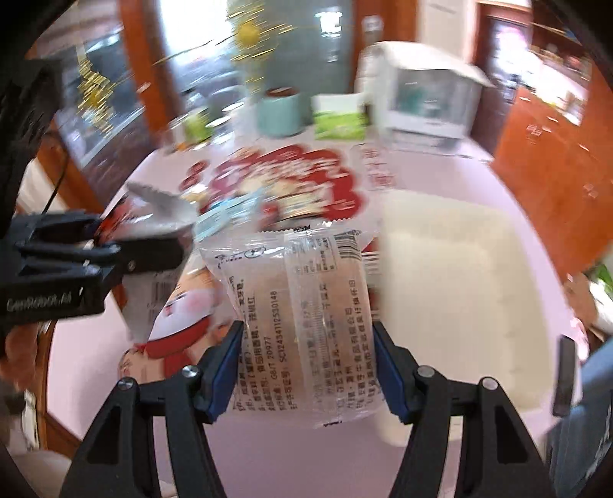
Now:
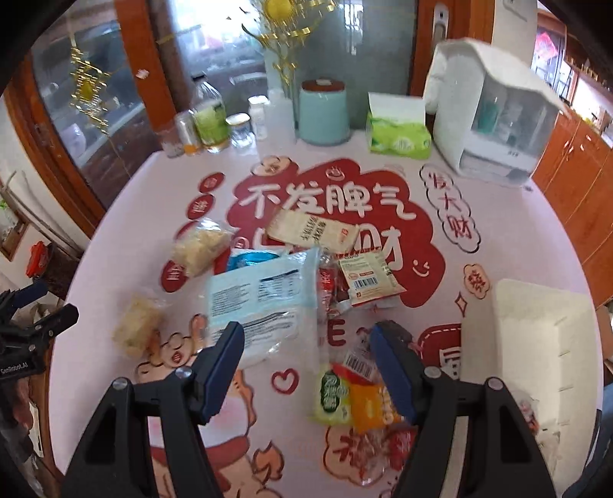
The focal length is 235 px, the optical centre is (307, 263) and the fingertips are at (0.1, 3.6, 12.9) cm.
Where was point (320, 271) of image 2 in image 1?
[265, 204]
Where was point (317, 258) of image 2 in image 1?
[263, 197]
